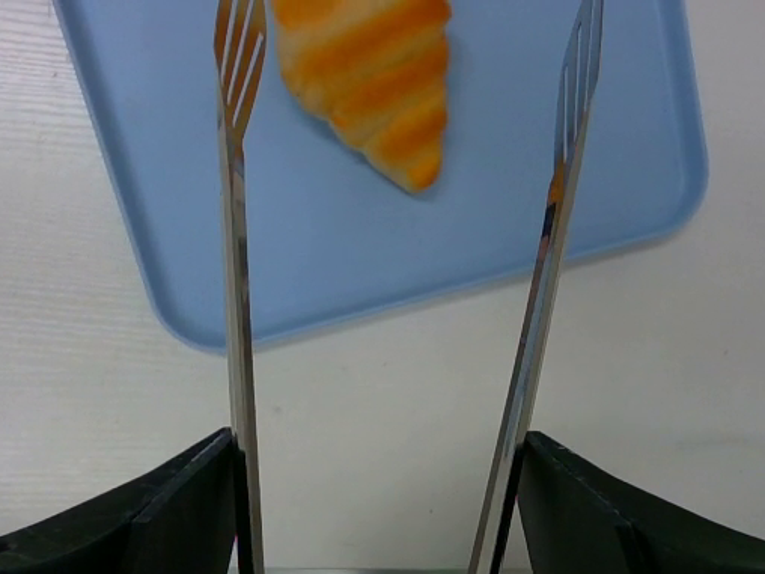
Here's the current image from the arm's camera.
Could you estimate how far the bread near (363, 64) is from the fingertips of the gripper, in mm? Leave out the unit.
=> 181
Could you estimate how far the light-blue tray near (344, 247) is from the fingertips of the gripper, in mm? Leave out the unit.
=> 178
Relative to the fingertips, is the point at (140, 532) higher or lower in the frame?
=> lower
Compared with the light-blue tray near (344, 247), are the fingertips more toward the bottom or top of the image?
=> bottom
